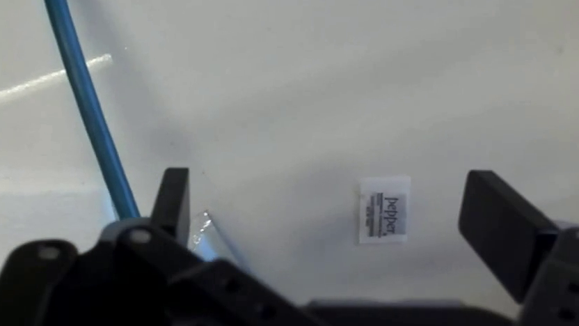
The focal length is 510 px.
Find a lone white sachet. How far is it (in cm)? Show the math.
Location: (383, 210)
Edges: (357, 210), (408, 210)
Size in pixels = 408 - 357 = 51 px
Physical size ≈ 2.6 cm
Depth = focal length * physical size / size in pixels = 510 * 2.6 / 51 = 26.0 cm
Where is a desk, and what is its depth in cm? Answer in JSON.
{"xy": [406, 58], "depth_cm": 23.2}
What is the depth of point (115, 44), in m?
0.23
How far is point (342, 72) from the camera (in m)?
0.23
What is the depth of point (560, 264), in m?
0.10
